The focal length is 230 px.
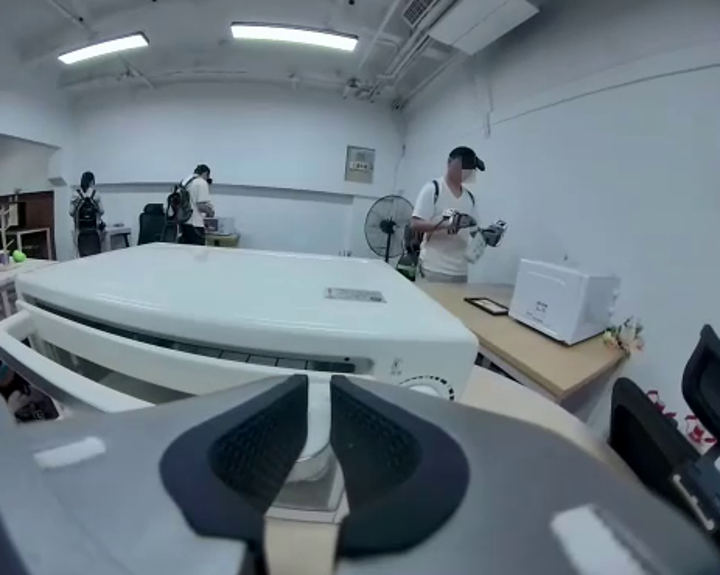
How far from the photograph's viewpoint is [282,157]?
3089mm

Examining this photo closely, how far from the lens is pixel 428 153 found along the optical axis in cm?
292.2

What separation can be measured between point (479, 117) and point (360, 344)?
2.900 m

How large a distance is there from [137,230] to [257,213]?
82.48 inches

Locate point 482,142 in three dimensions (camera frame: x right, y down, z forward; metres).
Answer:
(1.316, -1.430, 2.051)

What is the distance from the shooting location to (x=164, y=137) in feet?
7.603

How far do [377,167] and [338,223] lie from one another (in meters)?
1.155

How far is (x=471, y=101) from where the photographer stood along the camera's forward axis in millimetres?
2055

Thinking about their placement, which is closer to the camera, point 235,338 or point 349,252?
point 235,338

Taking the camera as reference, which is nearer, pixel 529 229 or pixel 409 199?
pixel 529 229

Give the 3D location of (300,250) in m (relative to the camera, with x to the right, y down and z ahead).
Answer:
(-0.979, -0.604, 3.765)

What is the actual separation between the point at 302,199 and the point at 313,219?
0.377m

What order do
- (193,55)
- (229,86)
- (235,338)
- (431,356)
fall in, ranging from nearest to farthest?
1. (235,338)
2. (431,356)
3. (193,55)
4. (229,86)

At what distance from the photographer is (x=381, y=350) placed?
146mm

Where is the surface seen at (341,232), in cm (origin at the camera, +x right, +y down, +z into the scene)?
(-30.3, -93.0, 386.4)

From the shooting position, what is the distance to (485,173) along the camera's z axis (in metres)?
2.099

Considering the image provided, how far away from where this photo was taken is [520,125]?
1.622 metres

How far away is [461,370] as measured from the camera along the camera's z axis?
0.159 meters

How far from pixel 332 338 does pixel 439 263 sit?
1.599 m

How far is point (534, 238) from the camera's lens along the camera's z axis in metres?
1.717

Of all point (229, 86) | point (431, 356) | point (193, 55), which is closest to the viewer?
point (431, 356)

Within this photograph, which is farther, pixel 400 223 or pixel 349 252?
pixel 349 252

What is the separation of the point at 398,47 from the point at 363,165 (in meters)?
1.826
